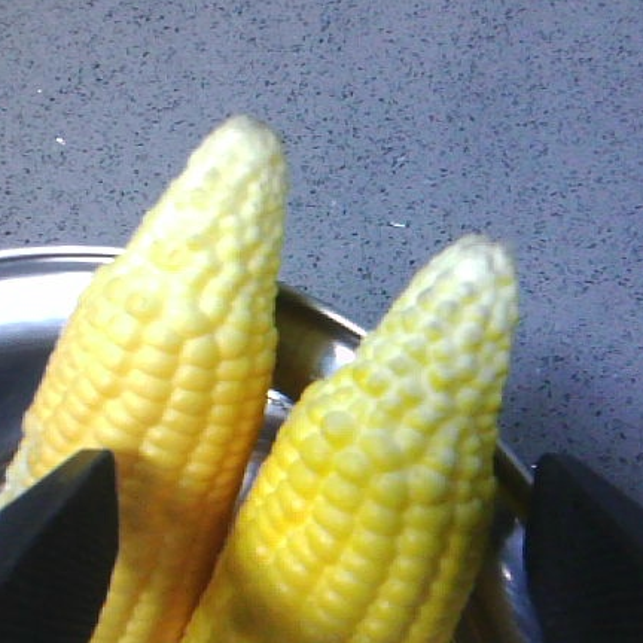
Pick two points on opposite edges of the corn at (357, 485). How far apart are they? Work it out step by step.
Real size ≈ 3.8 cm
Edges: (273, 448), (488, 544)
Apparent size = sqrt((488 - 273)^2 + (544 - 448)^2) = 235 px
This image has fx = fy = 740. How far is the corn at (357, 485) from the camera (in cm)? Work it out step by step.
Distance from the camera = focal length * real size / apparent size = 740 * 3.8 / 235 = 12.0 cm
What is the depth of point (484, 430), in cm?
11.8
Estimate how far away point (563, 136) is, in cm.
33.2
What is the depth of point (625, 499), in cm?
10.2
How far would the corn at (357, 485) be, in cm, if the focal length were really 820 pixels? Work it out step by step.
Distance from the camera = focal length * real size / apparent size = 820 * 3.8 / 235 = 13.3 cm
